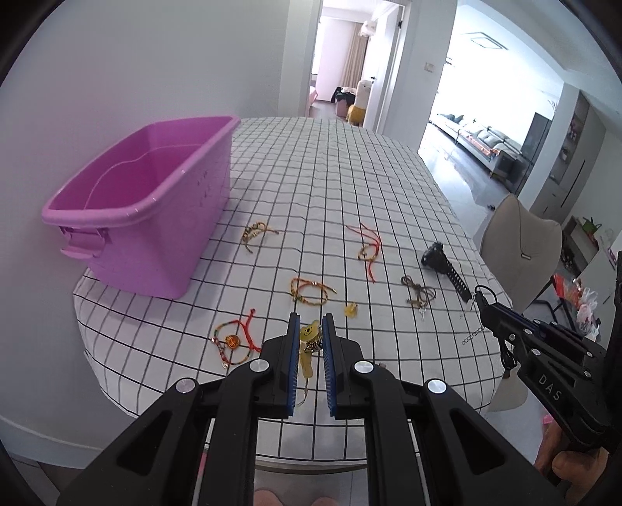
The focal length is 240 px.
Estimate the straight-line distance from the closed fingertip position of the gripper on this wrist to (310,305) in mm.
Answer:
222

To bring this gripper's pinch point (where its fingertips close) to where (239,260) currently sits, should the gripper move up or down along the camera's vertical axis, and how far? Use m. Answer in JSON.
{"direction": "up", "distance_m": 0.035}

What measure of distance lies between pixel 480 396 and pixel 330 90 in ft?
20.05

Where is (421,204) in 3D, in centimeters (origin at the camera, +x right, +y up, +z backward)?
(30.8, 15.7, -60.6)

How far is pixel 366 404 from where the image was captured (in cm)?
6.2

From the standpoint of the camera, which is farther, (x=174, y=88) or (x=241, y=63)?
(x=241, y=63)

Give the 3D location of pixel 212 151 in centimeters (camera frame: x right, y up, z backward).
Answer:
(-15.0, 16.4, -31.3)

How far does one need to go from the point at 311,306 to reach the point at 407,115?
2.28 meters

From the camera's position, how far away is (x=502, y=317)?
0.14 metres

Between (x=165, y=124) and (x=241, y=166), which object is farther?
(x=241, y=166)

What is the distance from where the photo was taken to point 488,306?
154 mm

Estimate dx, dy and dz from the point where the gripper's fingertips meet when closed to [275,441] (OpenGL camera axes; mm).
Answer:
(-42, -173, -85)

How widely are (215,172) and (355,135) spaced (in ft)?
2.60

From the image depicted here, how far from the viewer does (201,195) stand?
0.32 metres

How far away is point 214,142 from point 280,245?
0.696 ft

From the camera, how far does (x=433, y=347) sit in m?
0.32

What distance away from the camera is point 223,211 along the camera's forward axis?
1.552ft

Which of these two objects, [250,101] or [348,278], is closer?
[348,278]

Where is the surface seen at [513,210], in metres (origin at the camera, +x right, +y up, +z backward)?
(0.587, 0.145, -0.496)

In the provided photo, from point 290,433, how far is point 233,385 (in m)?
0.23

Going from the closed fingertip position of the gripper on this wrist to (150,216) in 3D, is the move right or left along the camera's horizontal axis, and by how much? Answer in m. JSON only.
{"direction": "left", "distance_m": 0.152}

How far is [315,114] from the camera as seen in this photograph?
3.85m

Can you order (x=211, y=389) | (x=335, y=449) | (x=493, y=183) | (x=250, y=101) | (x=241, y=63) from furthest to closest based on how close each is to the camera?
1. (x=493, y=183)
2. (x=250, y=101)
3. (x=241, y=63)
4. (x=335, y=449)
5. (x=211, y=389)

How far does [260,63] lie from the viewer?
3.490ft

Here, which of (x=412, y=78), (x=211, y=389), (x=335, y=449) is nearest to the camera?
(x=211, y=389)

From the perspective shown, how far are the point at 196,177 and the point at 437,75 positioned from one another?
94.56 inches

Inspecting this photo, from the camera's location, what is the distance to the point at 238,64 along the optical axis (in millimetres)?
804
